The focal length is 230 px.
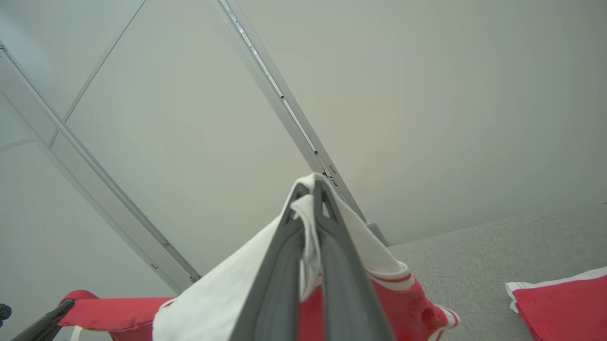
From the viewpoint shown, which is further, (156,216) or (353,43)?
(156,216)

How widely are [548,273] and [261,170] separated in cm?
73.5

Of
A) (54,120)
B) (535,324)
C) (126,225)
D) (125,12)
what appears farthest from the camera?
(126,225)

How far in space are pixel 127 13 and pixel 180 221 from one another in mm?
826

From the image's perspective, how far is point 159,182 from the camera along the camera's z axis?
99.1cm

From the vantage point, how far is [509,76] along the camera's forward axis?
0.542 meters

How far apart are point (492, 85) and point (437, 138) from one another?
0.567ft

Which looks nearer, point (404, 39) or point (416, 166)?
point (404, 39)

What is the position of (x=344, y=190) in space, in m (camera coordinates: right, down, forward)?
(0.144, 0.071, 0.809)

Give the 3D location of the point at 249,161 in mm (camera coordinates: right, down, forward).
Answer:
(-190, -30, 828)

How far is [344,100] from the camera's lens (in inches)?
26.65

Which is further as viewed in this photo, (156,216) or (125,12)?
(156,216)

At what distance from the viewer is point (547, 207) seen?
0.638m

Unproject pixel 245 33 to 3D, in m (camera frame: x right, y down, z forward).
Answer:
(-0.163, -0.384, 0.649)

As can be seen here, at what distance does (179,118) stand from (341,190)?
0.619m

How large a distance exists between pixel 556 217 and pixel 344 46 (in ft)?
1.886

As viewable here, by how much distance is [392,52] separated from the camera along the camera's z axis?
1.940 ft

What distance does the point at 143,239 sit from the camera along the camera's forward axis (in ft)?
3.942

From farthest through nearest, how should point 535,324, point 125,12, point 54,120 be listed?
point 54,120 → point 125,12 → point 535,324

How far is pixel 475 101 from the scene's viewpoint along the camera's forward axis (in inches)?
23.11

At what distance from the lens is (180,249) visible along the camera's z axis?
1189mm

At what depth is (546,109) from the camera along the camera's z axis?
545 mm

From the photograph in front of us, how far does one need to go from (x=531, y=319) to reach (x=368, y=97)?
1.835 feet
